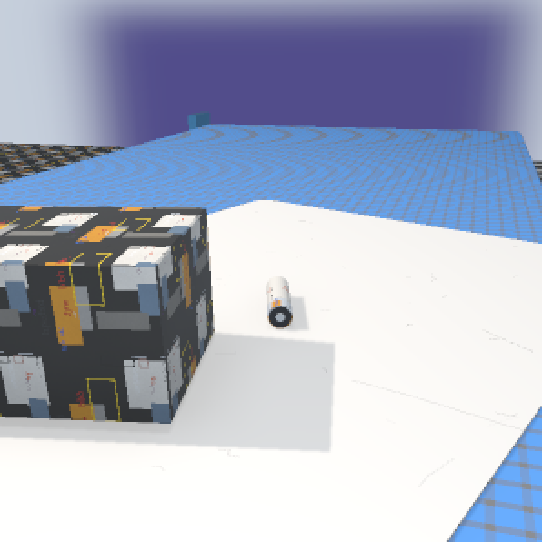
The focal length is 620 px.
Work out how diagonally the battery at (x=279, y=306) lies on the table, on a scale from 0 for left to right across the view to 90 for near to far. 89°
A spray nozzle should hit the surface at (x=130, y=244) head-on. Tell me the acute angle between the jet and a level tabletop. 90°
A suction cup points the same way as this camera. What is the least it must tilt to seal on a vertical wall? 19°
